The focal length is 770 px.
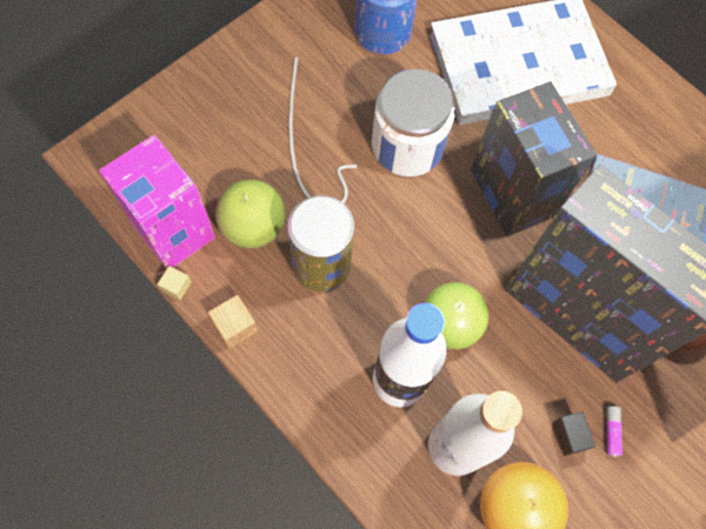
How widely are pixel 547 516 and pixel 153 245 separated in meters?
0.472

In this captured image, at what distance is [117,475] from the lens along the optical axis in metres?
1.473

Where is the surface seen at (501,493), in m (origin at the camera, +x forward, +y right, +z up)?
(0.735, 0.142, -0.218)

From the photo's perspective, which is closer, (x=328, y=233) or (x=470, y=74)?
(x=328, y=233)

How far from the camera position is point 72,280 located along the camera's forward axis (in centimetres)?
160.3

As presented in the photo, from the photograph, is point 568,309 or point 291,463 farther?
point 291,463

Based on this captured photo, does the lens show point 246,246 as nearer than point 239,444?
Yes

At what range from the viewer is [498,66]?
95.2cm

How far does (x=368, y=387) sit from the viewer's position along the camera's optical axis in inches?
32.87

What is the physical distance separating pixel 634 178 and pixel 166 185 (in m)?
0.538

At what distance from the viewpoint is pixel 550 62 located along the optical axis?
956 millimetres

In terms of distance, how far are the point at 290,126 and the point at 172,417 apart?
79.2 centimetres

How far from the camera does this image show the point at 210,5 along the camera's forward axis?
1.848 metres

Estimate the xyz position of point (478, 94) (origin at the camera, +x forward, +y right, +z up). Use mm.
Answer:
(937, 153, 207)

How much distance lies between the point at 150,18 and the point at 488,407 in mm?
1532

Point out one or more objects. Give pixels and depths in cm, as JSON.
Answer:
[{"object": "battery", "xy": [613, 432], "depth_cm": 81.3}, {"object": "block", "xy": [174, 282], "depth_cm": 84.4}, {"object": "box", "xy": [621, 278], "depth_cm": 67.5}, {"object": "can", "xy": [321, 242], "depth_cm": 76.0}]

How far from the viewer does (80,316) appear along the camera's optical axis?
1577 millimetres

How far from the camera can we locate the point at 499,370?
0.845m
